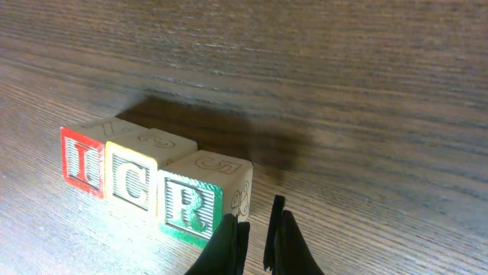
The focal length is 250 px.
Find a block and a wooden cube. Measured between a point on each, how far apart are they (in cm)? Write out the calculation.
Block: at (85, 136), depth ≈ 11.4 cm
Wooden cube: at (141, 152), depth ≈ 10.5 cm
Offset in the image plane ≈ 3.1 cm
Depth offset = 11.4 − 10.5 = 0.9 cm
Total distance = √(offset in the image plane² + depth offset²) = √(3.1² + 0.9²) = 3.2 cm
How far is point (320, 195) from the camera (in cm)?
10.7
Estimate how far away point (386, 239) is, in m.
0.10
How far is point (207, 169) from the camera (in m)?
0.10
